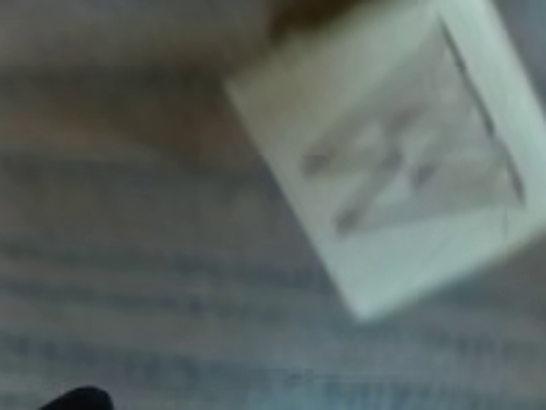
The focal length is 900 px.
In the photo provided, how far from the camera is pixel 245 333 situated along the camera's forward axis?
0.140m

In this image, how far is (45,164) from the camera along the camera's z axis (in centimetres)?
13.6

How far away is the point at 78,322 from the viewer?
0.143m

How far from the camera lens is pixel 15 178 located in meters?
0.137

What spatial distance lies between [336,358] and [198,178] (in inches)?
1.33

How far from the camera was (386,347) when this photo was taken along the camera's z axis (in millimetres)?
137

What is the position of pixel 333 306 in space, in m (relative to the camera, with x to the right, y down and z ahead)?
(0.009, 0.015, 0.136)

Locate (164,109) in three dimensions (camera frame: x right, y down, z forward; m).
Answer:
(-0.014, -0.013, 0.131)

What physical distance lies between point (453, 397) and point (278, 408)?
0.026m

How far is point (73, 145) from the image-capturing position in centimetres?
13.4

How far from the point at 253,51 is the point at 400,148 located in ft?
0.122

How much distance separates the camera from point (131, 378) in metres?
0.144

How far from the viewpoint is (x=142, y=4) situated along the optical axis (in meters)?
0.127

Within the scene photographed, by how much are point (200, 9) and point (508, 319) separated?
6.3 centimetres

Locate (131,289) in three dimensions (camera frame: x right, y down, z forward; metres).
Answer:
(-0.019, 0.012, 0.140)

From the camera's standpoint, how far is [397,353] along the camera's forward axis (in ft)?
0.450
